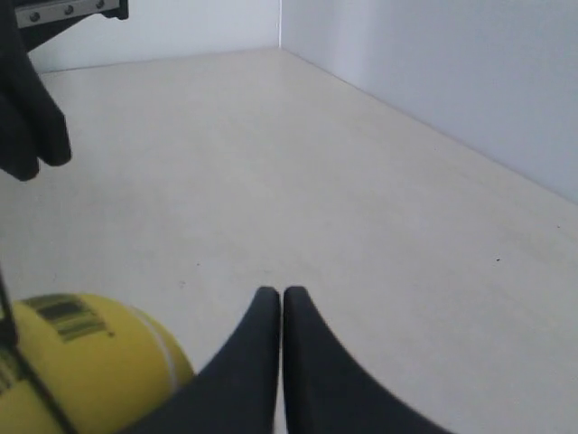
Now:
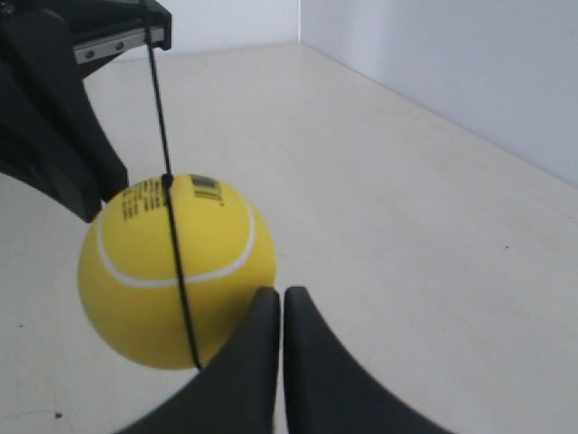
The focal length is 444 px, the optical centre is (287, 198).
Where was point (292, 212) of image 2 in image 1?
[278, 224]
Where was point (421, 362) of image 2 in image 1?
[417, 383]
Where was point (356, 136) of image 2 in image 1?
[341, 143]
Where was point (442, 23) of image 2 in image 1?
[426, 31]
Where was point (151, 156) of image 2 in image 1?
[129, 165]
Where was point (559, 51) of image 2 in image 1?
[544, 61]
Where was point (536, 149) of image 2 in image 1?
[521, 158]
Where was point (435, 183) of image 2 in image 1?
[422, 192]
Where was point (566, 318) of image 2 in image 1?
[560, 333]
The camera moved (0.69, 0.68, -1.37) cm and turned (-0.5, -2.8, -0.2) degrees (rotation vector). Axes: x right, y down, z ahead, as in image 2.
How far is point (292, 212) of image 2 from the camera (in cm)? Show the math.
Same point in image 1: (278, 224)
Lens distortion: small
Without the rotation = (278, 224) rotated by (0.5, 2.8, 0.2) degrees = (300, 220)
Disparity in x = 300 - 292 = 8 px, too small to triangulate
Estimated depth ≈ 41.2 cm
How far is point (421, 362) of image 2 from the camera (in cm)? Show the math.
Same point in image 1: (417, 383)
Lens distortion: small
Without the rotation = (417, 383) rotated by (0.5, 2.8, 0.2) degrees = (440, 382)
Disparity in y = 382 - 362 = 20 px
Pixels from centre = 382 - 198 = 184 px
Depth = (focal length · move down - pixels from centre · move ahead) / disparity = (444 · 0.68 - 184 · (-1.37)) / 20 = (301.92 - (-252.08)) / 20 = 554 / 20 = 27.7 cm
